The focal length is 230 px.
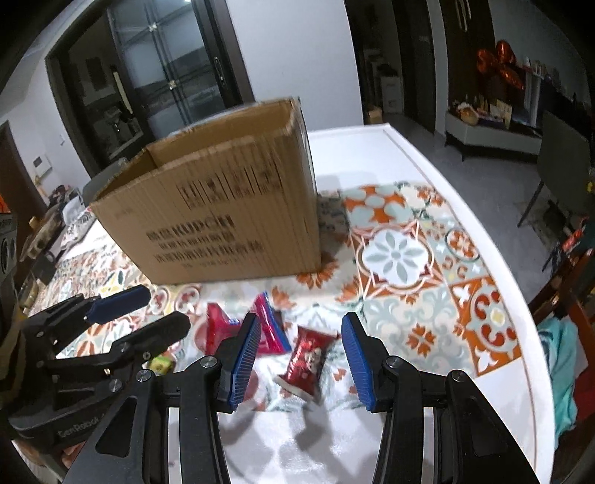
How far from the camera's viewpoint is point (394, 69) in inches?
86.74

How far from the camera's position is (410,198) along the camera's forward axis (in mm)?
290

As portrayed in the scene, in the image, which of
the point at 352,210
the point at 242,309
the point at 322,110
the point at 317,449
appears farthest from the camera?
the point at 322,110

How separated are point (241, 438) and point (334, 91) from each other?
1.388 metres

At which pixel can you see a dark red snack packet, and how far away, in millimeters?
[307, 359], 164 millimeters

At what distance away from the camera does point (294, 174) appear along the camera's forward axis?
15.0 centimetres

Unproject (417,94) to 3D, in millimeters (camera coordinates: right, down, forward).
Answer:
(1474, -2060, 2086)

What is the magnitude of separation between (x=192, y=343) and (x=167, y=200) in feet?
0.477

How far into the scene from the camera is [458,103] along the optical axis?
4.537ft

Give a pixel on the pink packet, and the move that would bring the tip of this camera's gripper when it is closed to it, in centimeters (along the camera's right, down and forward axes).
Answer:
(268, 328), offset (-2.9, 2.5, 6.0)

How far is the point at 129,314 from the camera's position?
0.251 meters

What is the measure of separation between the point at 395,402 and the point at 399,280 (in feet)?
0.562

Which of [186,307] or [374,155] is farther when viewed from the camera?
[374,155]

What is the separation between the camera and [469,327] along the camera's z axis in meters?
0.162

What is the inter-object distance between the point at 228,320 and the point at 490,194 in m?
1.924

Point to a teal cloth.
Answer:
[558, 357]

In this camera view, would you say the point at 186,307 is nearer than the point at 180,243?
No

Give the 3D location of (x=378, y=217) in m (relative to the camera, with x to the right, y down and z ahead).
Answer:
(0.098, -0.050, 0.277)

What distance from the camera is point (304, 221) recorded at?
18.1 centimetres

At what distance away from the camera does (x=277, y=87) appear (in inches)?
39.06
